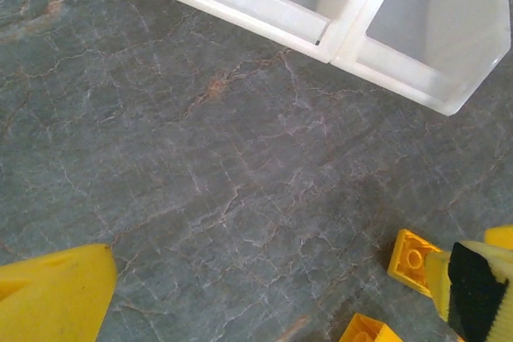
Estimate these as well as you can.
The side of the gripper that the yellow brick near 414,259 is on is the right.
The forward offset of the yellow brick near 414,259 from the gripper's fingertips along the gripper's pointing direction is 11.6 centimeters.
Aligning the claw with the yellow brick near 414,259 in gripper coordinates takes 9.9 centimeters to the right and 11.9 centimeters down.
